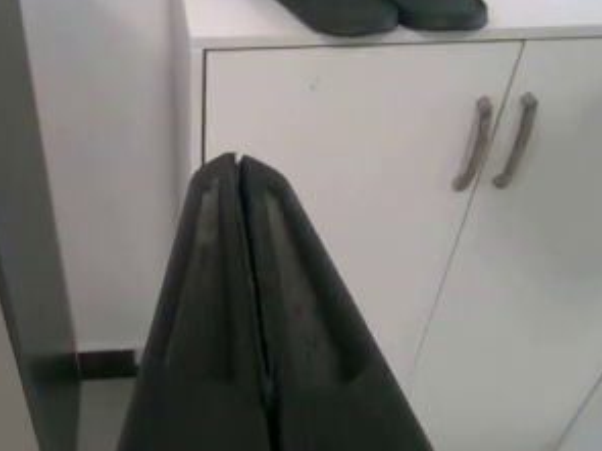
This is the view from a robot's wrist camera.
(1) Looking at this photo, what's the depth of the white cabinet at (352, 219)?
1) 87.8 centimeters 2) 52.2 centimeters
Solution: 2)
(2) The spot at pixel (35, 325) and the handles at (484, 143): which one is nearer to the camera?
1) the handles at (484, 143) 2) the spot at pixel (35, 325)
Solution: 1)
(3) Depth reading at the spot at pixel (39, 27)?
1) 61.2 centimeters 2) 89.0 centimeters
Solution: 1)
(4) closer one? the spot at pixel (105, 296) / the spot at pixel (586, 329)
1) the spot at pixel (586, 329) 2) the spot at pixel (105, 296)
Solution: 1)
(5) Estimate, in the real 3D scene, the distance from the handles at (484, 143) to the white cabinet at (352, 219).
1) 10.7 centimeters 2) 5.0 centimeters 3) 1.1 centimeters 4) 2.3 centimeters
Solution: 1)
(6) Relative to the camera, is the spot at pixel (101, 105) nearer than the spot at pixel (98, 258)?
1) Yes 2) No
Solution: 1)
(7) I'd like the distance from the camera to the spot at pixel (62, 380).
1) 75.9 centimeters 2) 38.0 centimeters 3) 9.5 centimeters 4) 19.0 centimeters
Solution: 1)
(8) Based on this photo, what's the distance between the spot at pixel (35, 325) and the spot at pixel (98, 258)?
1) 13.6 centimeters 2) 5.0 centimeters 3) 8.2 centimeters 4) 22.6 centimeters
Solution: 4)
